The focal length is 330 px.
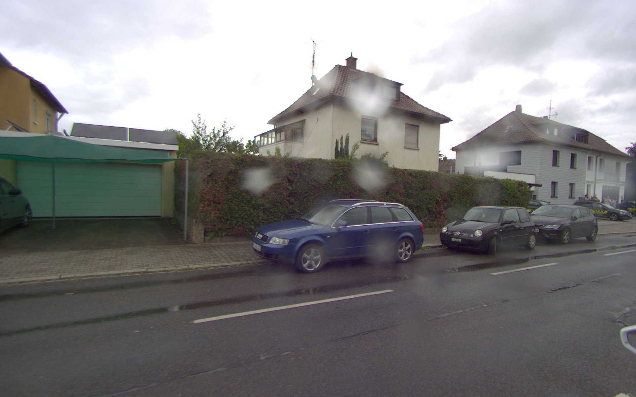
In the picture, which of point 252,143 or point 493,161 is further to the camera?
point 493,161

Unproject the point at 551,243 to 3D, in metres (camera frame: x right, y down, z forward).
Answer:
(8.29, 1.49, 11.72)

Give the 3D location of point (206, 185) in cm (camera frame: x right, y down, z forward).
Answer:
(-312, -40, 897)

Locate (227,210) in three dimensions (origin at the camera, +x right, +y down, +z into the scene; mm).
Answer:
(-2667, 276, 9337)

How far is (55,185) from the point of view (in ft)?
38.7

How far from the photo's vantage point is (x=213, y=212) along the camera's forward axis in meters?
9.18

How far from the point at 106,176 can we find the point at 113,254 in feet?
21.6

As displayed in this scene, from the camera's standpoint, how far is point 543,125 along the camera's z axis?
3235 cm

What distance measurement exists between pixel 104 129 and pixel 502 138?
32.8m

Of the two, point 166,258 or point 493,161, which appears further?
point 493,161

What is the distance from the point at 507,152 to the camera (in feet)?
104

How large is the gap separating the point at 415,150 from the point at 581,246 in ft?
38.7

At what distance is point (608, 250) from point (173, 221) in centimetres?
1459

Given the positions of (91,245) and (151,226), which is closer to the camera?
(91,245)

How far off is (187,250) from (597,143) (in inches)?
1870

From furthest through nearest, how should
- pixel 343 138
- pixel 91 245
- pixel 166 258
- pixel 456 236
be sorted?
1. pixel 343 138
2. pixel 456 236
3. pixel 91 245
4. pixel 166 258

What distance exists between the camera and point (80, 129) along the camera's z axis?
12051 millimetres

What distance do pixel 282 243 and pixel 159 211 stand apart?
29.5 ft

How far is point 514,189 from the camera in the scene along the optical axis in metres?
17.1

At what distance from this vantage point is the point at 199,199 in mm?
8997

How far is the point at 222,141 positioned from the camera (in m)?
18.3

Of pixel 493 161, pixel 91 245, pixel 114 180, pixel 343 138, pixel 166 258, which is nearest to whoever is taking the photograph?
pixel 166 258

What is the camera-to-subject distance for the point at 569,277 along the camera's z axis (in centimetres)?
676
